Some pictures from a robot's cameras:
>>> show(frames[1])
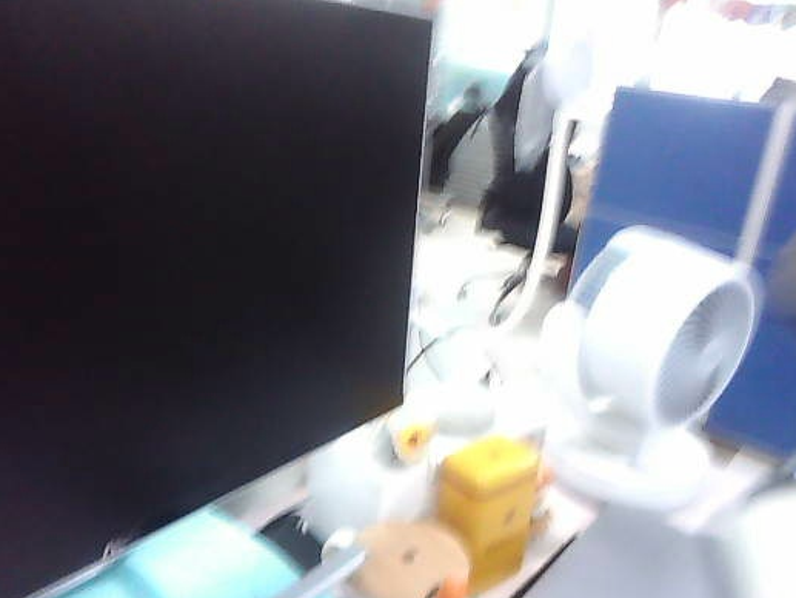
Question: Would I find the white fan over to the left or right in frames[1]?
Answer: right

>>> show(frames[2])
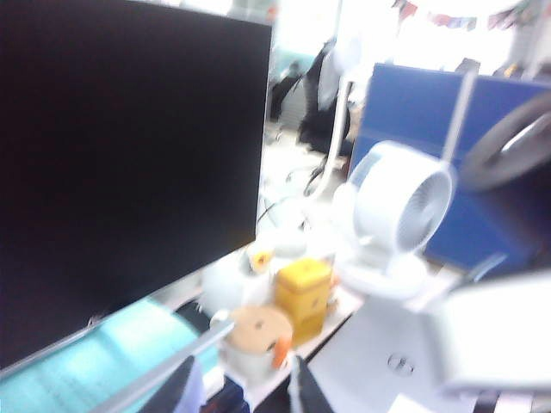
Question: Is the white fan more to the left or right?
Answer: right

